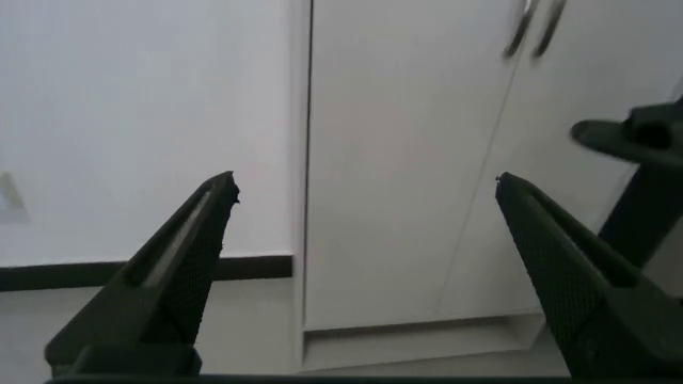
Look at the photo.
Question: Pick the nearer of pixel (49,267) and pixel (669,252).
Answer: pixel (669,252)

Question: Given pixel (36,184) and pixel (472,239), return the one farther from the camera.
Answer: pixel (36,184)

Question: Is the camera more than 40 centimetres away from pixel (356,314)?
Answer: yes

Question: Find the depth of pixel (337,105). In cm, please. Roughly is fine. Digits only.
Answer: 42

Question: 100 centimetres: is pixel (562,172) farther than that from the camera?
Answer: no

